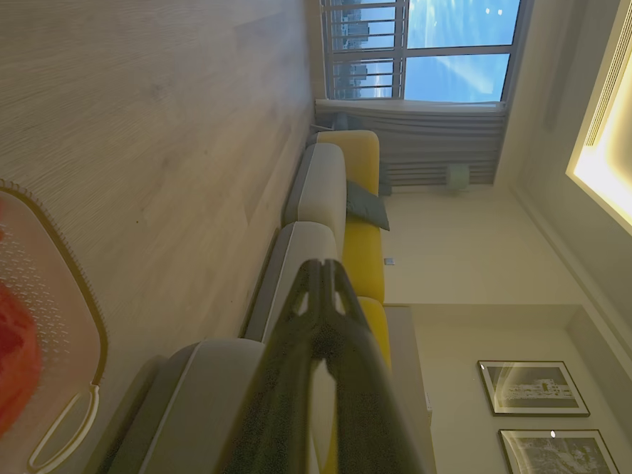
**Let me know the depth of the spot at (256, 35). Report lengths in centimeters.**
Approximately 173.4 centimeters.

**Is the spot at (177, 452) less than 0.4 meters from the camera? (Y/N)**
N

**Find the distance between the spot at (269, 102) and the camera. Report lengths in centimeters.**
Roughly 199.0 centimeters from the viewpoint.

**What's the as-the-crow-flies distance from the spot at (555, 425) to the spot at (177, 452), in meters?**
It comes to 2.528 meters.

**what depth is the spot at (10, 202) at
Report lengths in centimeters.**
Close to 37.4 centimeters.

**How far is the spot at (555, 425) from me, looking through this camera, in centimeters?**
The camera is 219.0 centimeters from the spot at (555, 425).

